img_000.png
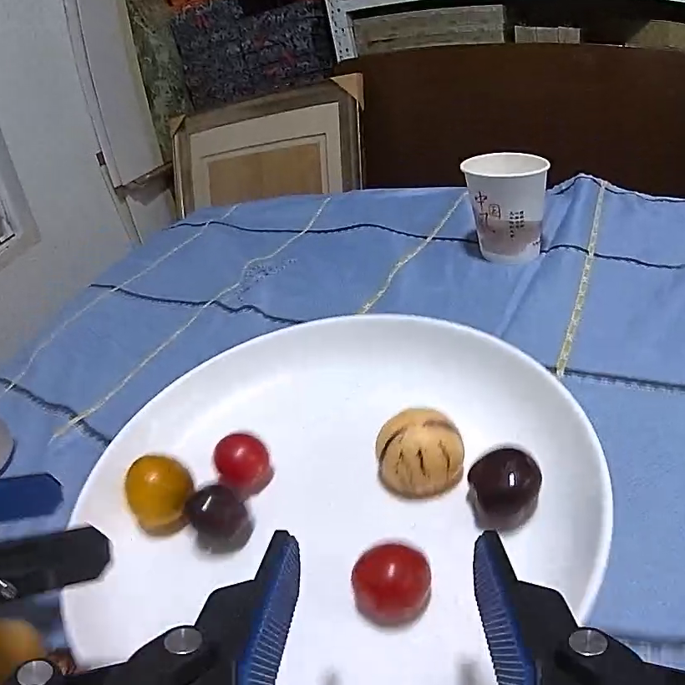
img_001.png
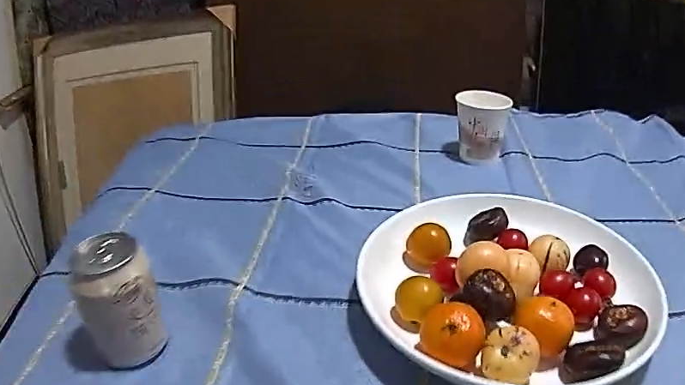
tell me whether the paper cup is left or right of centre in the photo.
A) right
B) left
A
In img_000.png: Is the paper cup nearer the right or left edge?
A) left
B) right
B
